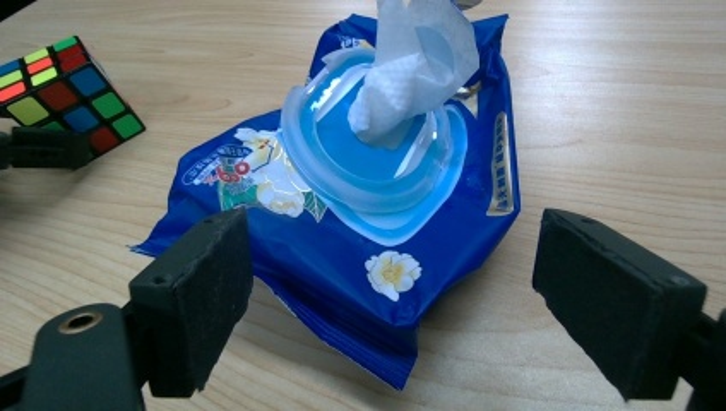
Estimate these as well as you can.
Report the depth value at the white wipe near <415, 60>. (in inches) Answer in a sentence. The depth is 6.2 inches.
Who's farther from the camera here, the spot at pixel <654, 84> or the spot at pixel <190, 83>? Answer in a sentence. The spot at pixel <190, 83> is farther.
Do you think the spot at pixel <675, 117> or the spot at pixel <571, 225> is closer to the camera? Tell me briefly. the spot at pixel <571, 225>
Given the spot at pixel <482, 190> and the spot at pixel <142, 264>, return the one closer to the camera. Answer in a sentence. The closer one is the spot at pixel <482, 190>.
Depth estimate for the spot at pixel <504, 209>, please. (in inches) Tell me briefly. Close to 6.0 inches.
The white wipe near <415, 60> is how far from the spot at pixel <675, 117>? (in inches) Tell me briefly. Looks like 6.1 inches.
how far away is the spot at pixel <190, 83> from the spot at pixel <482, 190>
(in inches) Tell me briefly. Looks like 10.0 inches.
